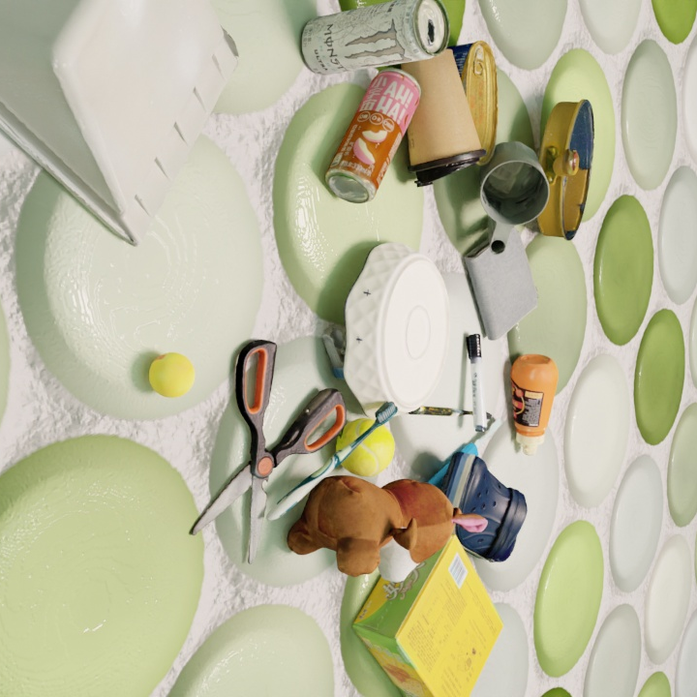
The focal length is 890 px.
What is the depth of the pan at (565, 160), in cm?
119.1
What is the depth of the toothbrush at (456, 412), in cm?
116.0
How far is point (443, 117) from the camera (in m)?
0.983
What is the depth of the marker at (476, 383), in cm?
118.1
